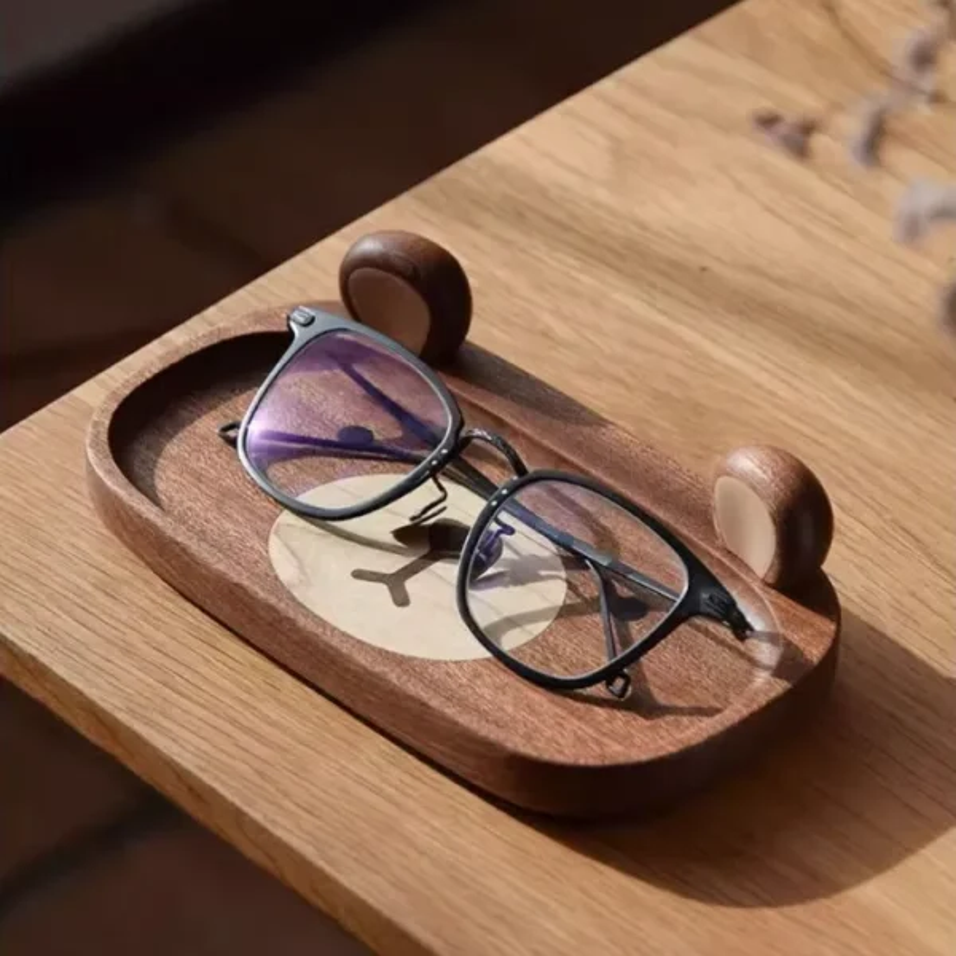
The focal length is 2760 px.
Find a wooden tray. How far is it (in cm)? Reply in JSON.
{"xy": [464, 698], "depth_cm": 63.9}
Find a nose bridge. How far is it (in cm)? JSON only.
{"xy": [496, 445], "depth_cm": 68.3}
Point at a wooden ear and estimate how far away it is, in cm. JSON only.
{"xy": [773, 515], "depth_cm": 64.0}
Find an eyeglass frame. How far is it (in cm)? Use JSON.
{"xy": [450, 454], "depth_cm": 68.3}
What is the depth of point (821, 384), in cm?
75.9
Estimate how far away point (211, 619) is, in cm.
67.1
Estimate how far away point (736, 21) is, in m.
0.899
